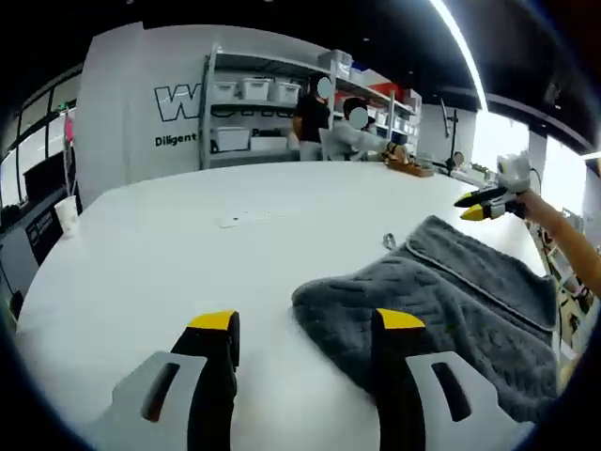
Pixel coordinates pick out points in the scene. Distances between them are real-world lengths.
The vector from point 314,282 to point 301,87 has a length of 309.4 cm.
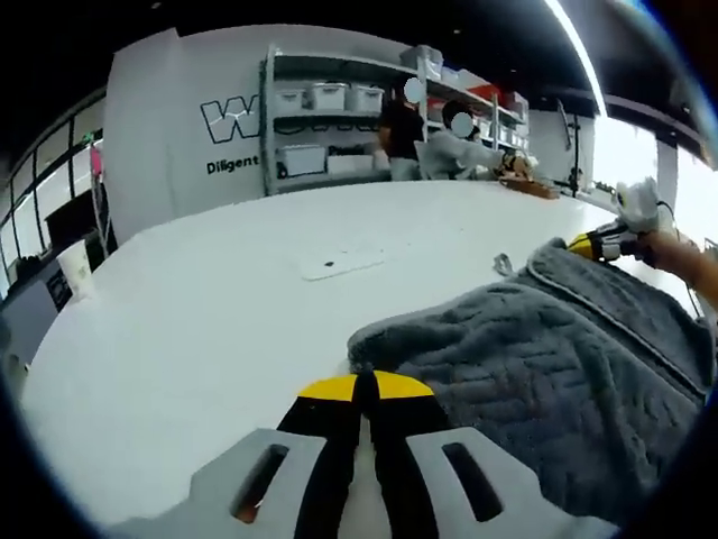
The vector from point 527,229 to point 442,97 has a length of 319.2 cm.
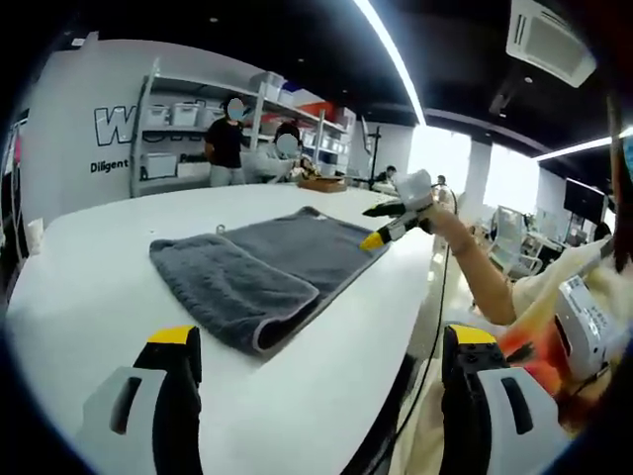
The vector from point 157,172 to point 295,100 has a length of 309.0 cm.
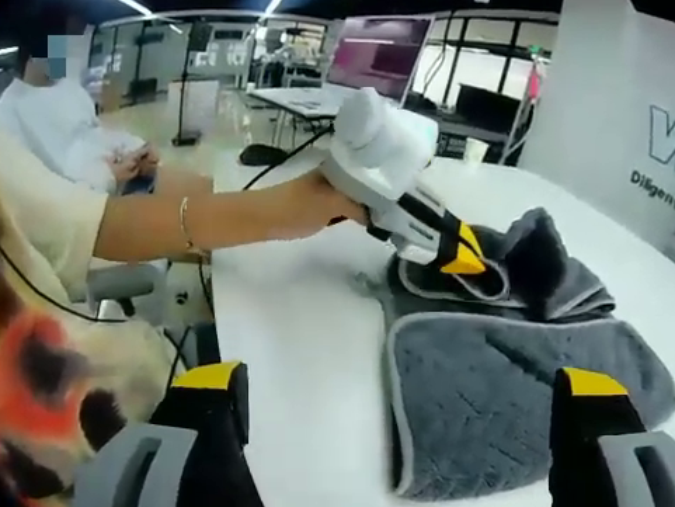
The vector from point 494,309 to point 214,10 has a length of 652.7 cm.
